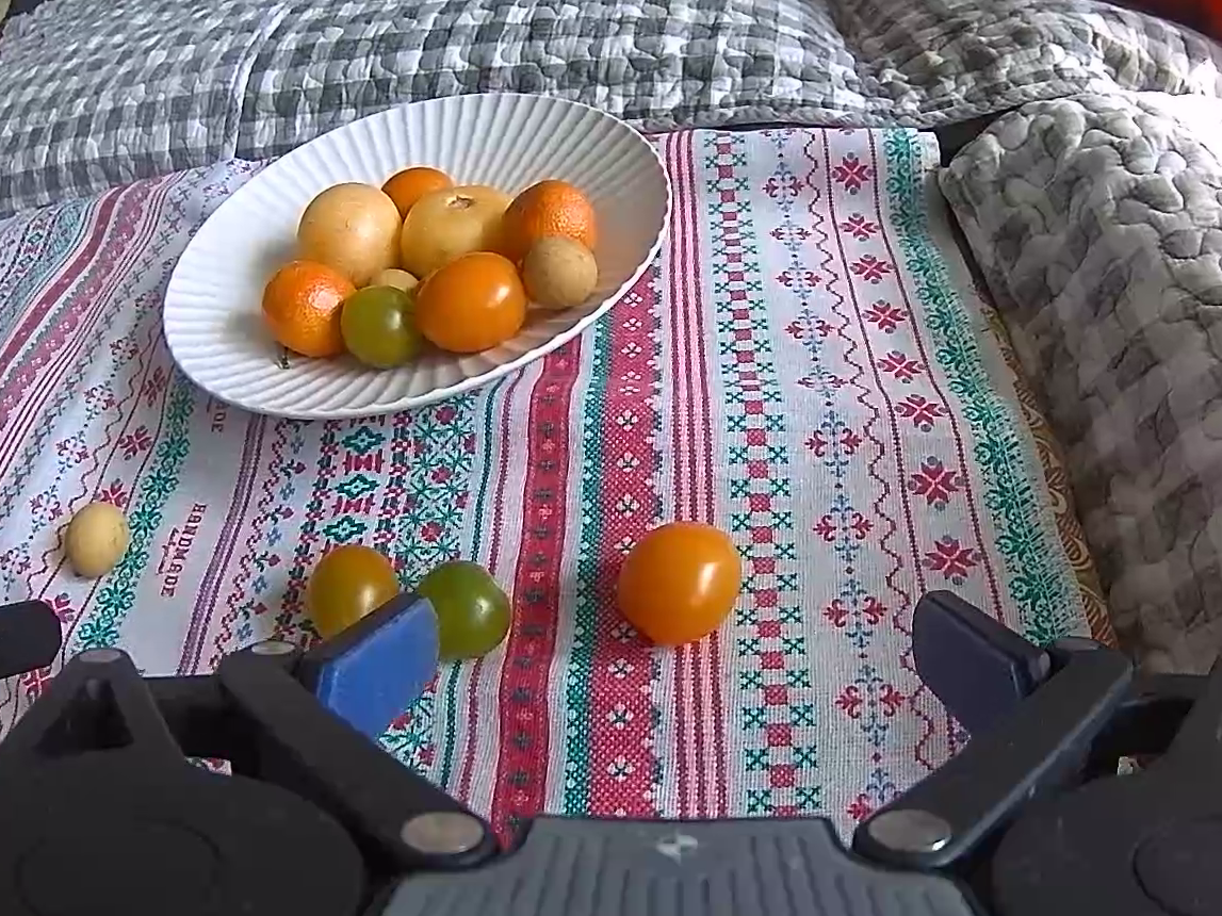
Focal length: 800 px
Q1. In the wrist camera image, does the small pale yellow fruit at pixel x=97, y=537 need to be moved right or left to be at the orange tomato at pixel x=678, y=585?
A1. right

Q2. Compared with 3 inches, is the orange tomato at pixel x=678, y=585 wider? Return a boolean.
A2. false

